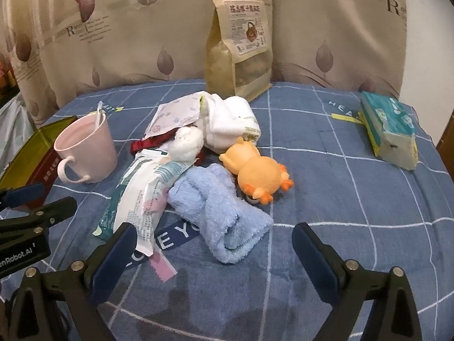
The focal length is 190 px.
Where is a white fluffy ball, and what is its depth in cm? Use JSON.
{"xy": [187, 142], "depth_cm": 21.9}
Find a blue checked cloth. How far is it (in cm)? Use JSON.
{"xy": [340, 207], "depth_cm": 19.5}
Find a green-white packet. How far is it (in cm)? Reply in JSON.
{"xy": [143, 188], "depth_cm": 19.4}
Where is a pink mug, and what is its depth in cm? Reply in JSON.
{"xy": [87, 147], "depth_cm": 22.4}
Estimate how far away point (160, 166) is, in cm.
21.4
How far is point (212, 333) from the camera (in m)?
0.119
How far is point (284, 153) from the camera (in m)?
0.271
